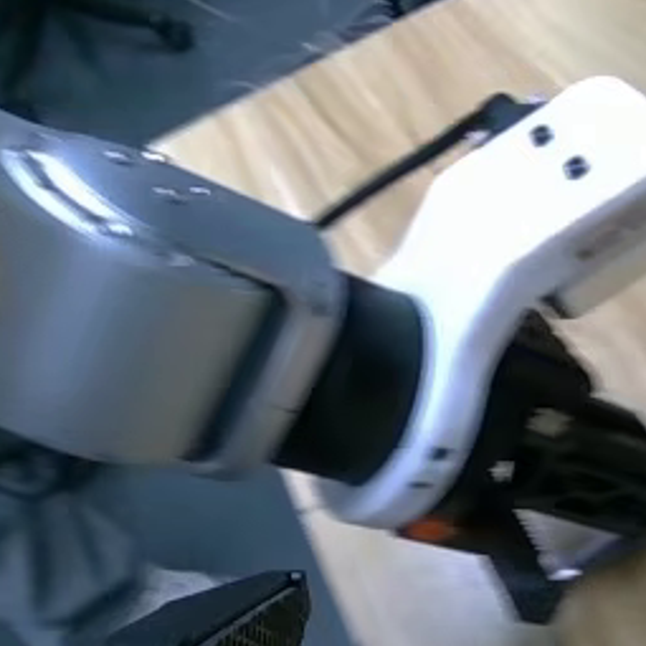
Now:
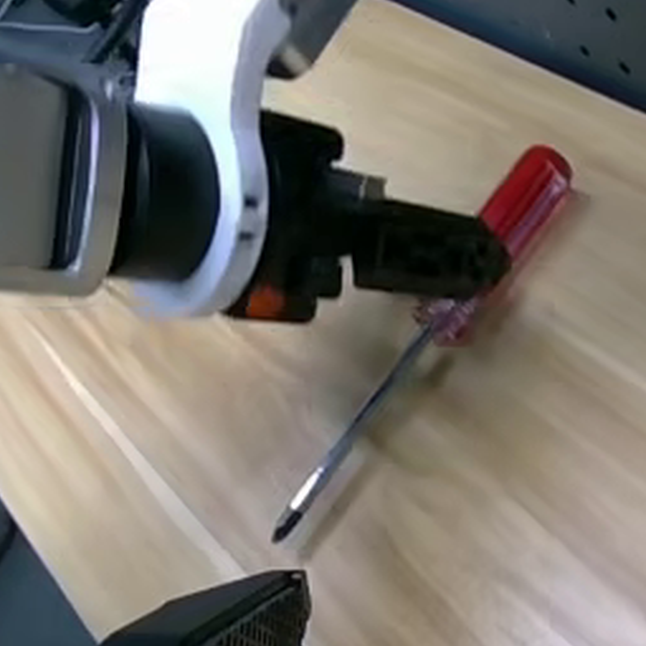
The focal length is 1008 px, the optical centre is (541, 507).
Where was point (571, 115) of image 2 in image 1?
out of view
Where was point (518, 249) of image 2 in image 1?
out of view
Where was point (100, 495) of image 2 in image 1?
hidden
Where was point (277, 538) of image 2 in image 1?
hidden
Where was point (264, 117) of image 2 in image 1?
moved
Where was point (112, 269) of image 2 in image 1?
moved
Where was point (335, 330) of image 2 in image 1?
hidden
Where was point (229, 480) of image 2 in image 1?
hidden
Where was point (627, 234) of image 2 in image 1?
out of view
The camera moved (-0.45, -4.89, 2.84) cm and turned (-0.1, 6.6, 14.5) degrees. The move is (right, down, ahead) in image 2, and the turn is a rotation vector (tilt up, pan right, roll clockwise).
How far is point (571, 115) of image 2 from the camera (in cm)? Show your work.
In image 1: out of view, so can't triangulate
Depth: about 41.7 cm
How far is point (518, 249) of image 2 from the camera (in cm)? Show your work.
In image 1: out of view, so can't triangulate
Depth: about 37.3 cm
